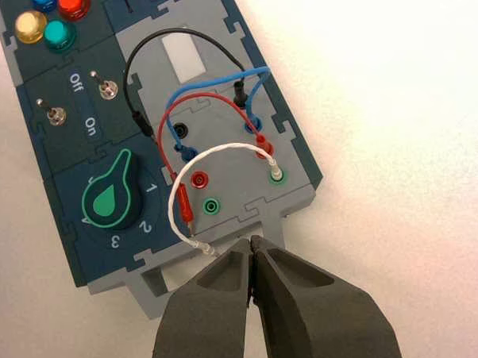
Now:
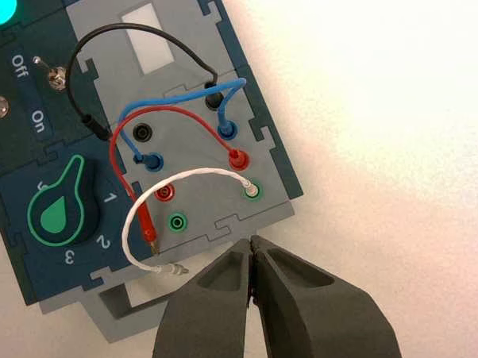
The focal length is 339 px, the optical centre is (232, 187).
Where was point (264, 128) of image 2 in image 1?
[285, 122]
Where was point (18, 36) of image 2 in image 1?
[75, 59]
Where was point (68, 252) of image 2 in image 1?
[114, 237]
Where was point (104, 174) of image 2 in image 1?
[146, 169]
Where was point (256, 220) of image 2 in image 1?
[281, 201]
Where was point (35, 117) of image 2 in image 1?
[88, 123]
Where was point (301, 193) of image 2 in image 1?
[321, 176]
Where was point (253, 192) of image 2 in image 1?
[278, 175]
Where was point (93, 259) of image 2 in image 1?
[136, 242]
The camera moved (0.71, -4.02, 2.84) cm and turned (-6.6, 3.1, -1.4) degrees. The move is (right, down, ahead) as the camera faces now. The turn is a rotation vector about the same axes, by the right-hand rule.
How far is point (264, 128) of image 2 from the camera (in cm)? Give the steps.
Match in image 1: (285, 122)
Lens distortion: small
Corrected for the turn = (285, 122) rotated by (6.6, -3.1, 1.4) degrees = (270, 82)
Disparity in y = 82 - 128 = -46 px
Pixels from centre = 82 - 187 = -105 px
Depth = (focal length · move down - pixels from centre · move ahead) / disparity = (339 · (-4.02) - (-105) · 2.84) / (-46) = (-1362.78 - (-298.2)) / (-46) = -1064.58 / (-46) = 23.1 cm
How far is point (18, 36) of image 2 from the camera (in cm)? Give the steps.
Match in image 1: (75, 59)
Lens distortion: small
Corrected for the turn = (75, 59) rotated by (6.6, -3.1, 1.4) degrees = (47, 3)
Disparity in y = 3 - 36 = -33 px
Pixels from centre = 3 - 187 = -184 px
Depth = (focal length · move down - pixels from centre · move ahead) / disparity = (339 · (-4.02) - (-184) · 2.84) / (-33) = (-1362.78 - (-522.56)) / (-33) = -840.22 / (-33) = 25.5 cm
